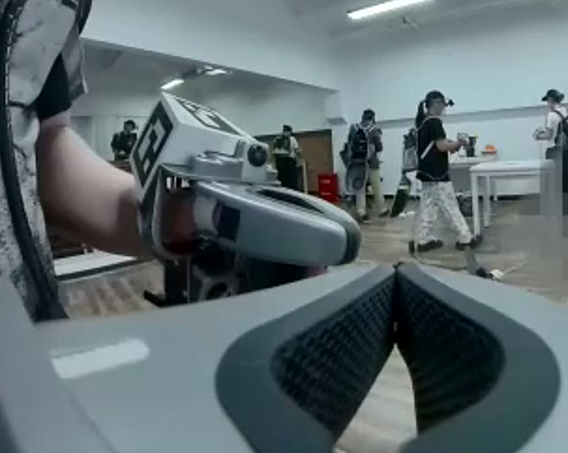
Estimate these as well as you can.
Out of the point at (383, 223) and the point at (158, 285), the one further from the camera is the point at (383, 223).
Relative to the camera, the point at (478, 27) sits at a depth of 2.7 m.
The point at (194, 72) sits 5.4 m from the camera.
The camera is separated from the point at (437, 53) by 3.3 m.
